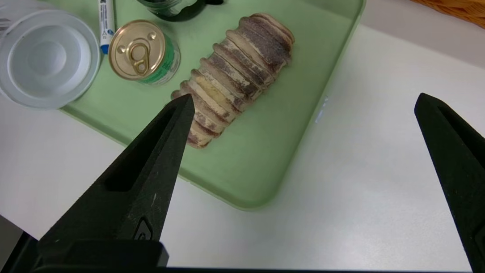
<question>Would the can at (x=144, y=53) be narrow enough to fit between fingers spread 0.04 m apart?</question>
<answer>No.</answer>
<question>Must the can at (x=144, y=53) go left or right to be in the horizontal centre of the picture?</question>
<answer>right</answer>
